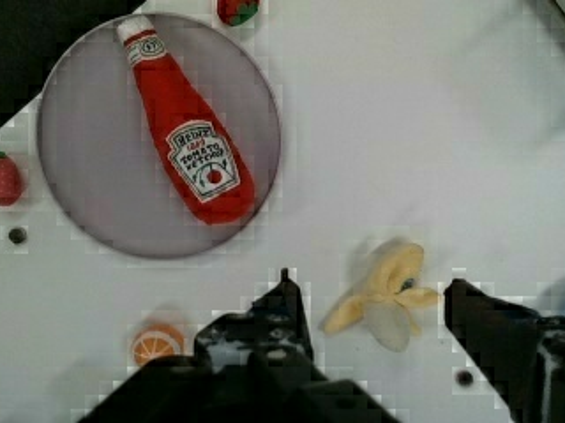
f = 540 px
> Q: distance between the banana at column 380, row 295 and pixel column 16, row 205?
about 38.0cm
> What's the depth to pixel column 495, row 194?
about 58.1cm
> From where this photo was taken, how far away is pixel column 535, row 113?
about 58.7cm
> 100cm — is the banana at column 380, row 295 closer than that to the camera?
yes
> In this photo, does pixel column 218, row 46 lie less than 80cm from the point the shot was taken from?
yes
> Let me know the depth of pixel column 422, row 219.
about 57.6cm
